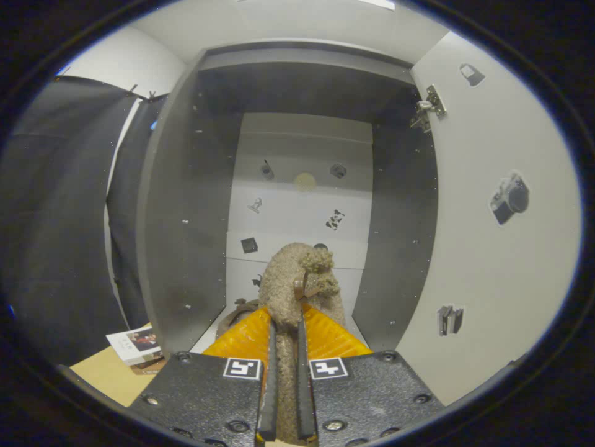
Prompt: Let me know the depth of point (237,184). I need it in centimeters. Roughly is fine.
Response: 44 cm.

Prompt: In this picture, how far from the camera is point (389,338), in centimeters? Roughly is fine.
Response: 26 cm.

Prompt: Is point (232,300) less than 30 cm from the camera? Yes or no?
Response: No.

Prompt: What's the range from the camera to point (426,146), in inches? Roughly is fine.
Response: 9 in.

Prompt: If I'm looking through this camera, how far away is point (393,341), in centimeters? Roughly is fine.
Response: 24 cm.

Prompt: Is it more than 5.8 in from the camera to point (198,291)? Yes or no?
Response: Yes.

